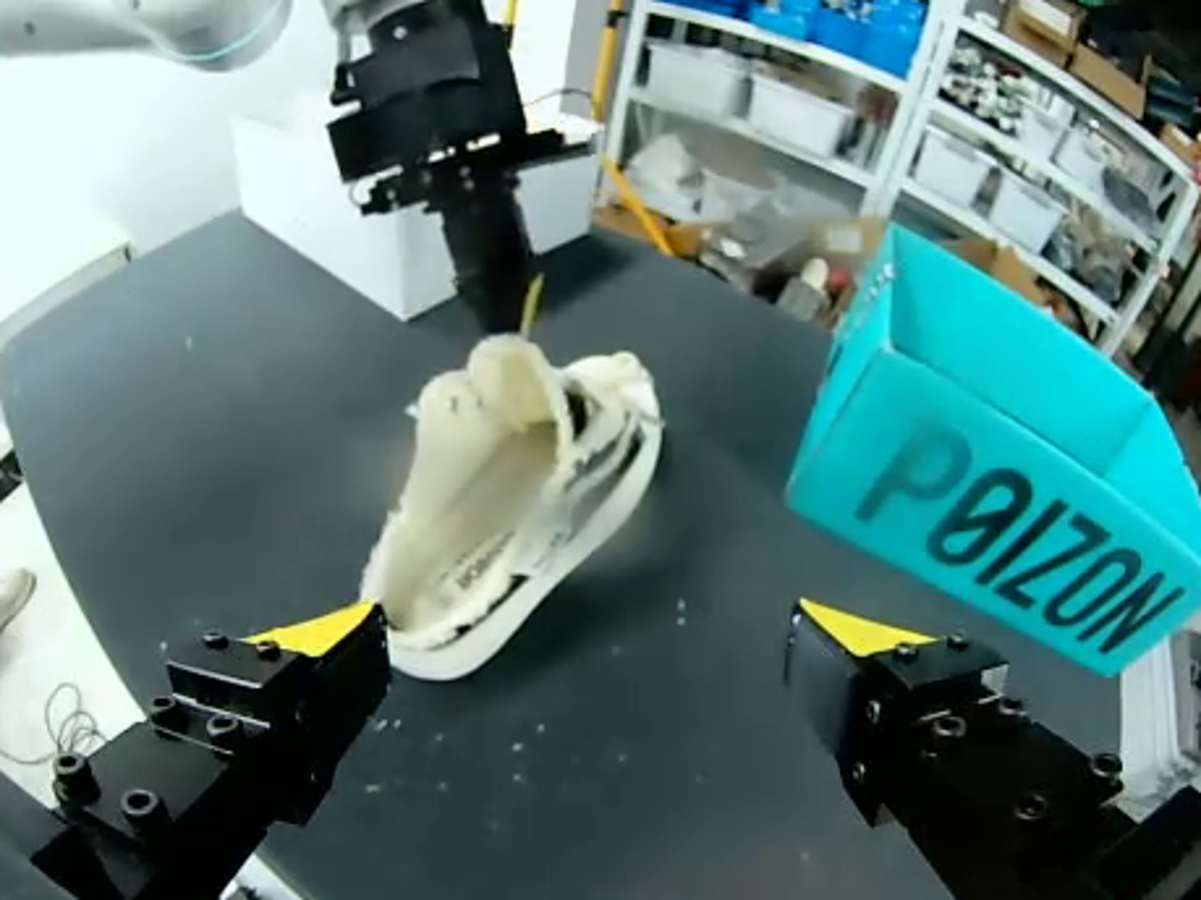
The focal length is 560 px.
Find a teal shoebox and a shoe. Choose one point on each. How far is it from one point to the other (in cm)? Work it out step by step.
Teal shoebox: at (985, 451), depth ~ 28.6 cm
Shoe: at (535, 453), depth ~ 33.3 cm
Offset in the image plane ~ 28.3 cm
Depth offset = 33.3 - 28.6 = 4.7 cm
Straight-line distance = sqrt(offset in the image plane**2 + depth offset**2) = sqrt(28.3**2 + 4.7**2) = 28.7 cm
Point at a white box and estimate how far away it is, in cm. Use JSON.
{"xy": [948, 166], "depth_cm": 158.7}
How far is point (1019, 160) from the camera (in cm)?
145.3
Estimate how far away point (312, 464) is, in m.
0.355
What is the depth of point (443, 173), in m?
0.250
